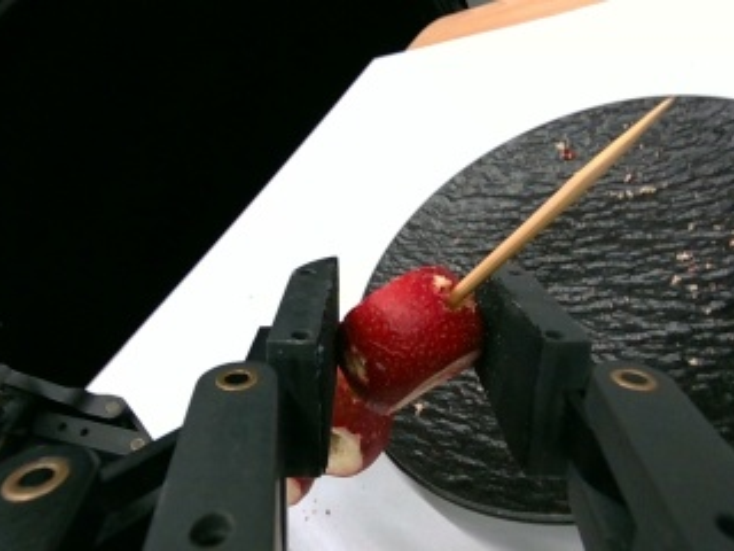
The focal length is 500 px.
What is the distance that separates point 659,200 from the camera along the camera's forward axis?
21.3 cm

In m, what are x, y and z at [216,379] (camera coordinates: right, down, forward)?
(-0.021, 0.015, 0.069)

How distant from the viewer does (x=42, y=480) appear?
5.6 cm

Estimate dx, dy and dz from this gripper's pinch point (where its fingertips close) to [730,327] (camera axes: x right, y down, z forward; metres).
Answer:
(0.111, 0.011, 0.050)

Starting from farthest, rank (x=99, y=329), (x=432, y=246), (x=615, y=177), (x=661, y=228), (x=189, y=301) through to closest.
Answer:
(x=99, y=329)
(x=189, y=301)
(x=432, y=246)
(x=615, y=177)
(x=661, y=228)

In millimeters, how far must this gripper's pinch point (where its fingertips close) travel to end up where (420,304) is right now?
21

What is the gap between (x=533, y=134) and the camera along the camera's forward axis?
280mm

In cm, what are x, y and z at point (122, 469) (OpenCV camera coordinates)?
(-3.2, 2.5, 6.5)

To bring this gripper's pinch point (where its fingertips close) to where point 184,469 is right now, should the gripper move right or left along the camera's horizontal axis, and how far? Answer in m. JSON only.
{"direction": "left", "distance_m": 0.029}

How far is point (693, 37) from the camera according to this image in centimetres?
28.1

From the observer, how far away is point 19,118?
740 mm

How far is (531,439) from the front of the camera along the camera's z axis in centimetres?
7.7

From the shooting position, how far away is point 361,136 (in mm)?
499

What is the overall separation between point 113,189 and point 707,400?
34.24 inches

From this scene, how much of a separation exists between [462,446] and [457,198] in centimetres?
15.0

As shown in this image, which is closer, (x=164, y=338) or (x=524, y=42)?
(x=524, y=42)

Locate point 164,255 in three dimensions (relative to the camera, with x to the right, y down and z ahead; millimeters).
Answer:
(-363, -35, 890)

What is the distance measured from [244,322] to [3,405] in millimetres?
213

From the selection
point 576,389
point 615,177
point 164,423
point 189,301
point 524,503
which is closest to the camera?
point 576,389

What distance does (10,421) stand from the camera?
189 millimetres

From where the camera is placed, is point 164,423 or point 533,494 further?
point 164,423

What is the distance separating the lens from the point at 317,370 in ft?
0.24

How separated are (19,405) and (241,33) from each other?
2.761 ft

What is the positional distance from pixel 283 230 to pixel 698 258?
0.35 metres

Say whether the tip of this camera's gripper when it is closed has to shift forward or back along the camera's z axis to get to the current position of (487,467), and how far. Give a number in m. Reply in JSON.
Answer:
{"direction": "forward", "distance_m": 0.067}

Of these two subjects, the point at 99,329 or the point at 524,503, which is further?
the point at 99,329
